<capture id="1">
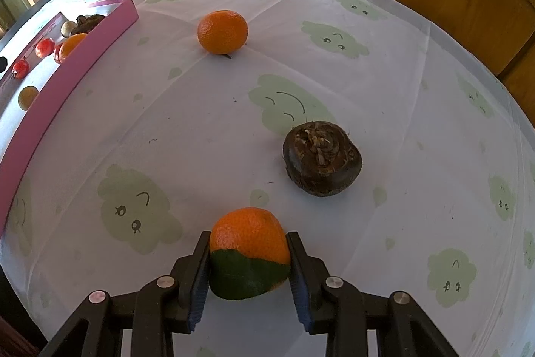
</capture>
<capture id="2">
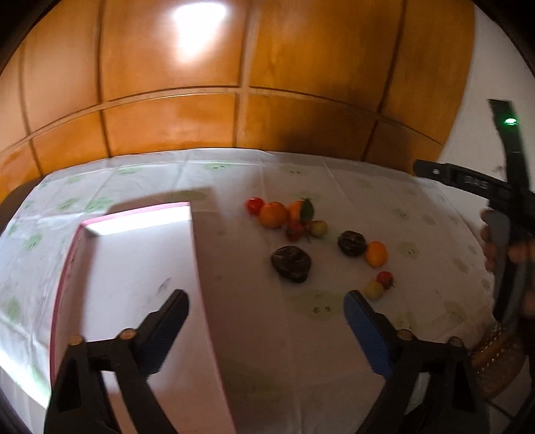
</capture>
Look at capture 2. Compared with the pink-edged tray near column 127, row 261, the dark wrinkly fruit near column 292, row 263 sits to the right in the photo.
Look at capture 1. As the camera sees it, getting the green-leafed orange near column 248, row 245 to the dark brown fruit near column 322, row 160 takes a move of 3.8 cm to the right, 3.7 cm up and 2.1 cm forward.
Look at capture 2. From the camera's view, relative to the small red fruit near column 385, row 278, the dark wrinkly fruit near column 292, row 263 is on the left.
